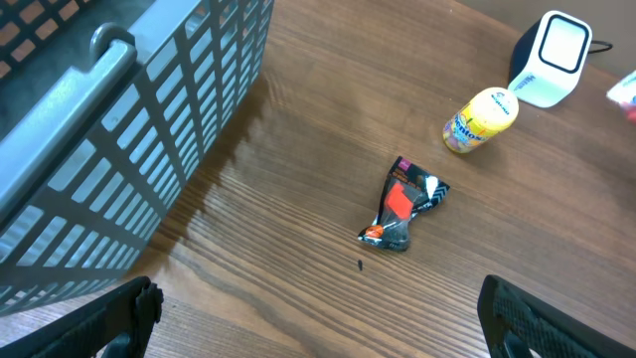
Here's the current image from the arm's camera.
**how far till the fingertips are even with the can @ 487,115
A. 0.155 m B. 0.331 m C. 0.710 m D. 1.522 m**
B. 0.331 m

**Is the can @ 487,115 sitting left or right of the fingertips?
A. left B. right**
B. right

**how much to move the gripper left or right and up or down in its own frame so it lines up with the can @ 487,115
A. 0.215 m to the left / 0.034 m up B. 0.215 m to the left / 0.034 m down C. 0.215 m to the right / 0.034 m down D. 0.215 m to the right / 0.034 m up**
C. 0.215 m to the right / 0.034 m down

